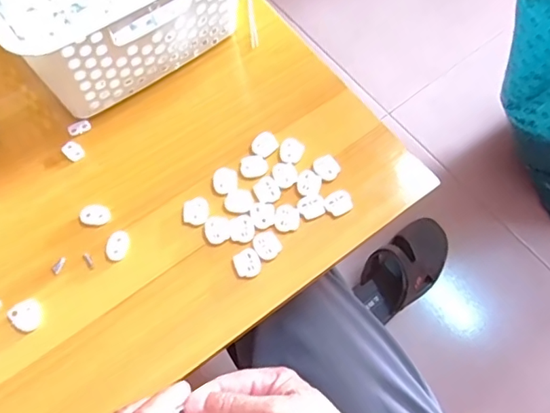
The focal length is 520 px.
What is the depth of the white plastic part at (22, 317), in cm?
38.8
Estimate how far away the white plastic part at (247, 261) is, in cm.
40.8
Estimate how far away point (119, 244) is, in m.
0.410
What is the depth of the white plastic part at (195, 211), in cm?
42.2
